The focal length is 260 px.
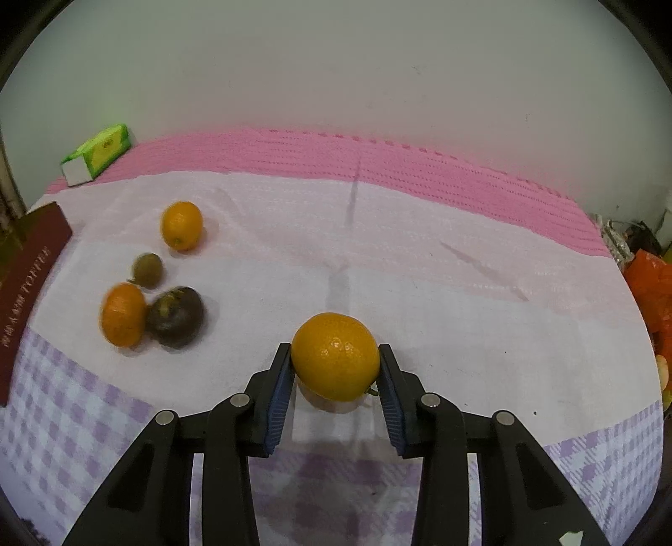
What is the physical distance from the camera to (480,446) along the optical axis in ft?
0.202

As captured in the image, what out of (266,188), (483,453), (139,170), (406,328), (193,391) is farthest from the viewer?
(139,170)

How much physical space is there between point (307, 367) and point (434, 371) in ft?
0.263

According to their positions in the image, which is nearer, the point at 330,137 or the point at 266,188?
the point at 266,188

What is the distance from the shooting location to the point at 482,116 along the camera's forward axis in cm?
28.3

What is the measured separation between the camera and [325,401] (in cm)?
12.4

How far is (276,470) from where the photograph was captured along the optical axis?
0.099 meters

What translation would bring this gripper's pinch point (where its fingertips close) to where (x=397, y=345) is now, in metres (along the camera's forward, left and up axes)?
(0.018, -0.036, 0.002)

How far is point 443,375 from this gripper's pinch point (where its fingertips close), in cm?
6.6

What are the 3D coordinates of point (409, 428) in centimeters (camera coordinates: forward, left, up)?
(6.8, -2.3, -4.4)

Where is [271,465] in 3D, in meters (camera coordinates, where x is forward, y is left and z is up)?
(0.100, 0.030, -0.086)

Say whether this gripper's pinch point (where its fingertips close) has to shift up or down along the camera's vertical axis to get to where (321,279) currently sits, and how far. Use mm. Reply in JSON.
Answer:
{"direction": "up", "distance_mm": 41}

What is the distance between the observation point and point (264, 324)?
0.149 metres

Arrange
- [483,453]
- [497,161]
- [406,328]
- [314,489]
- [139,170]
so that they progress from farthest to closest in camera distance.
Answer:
[497,161] > [139,170] > [406,328] > [314,489] > [483,453]

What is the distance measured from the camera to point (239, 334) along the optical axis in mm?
143

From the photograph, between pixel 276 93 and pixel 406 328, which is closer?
pixel 406 328

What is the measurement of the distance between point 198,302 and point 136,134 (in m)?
0.482

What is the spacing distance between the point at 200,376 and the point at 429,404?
0.384 ft

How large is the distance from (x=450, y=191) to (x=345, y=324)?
256 mm

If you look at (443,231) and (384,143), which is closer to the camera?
(443,231)

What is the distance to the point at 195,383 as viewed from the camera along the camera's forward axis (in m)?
0.121

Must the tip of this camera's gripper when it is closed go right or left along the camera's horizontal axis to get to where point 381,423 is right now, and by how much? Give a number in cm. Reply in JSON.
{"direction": "right", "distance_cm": 2.3}

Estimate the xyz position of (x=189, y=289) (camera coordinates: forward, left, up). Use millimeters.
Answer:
(138, 87, -2)

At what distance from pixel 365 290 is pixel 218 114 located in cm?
38.5

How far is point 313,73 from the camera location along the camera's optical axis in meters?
0.275

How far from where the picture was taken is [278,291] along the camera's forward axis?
16.5 cm

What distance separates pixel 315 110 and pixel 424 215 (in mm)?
241
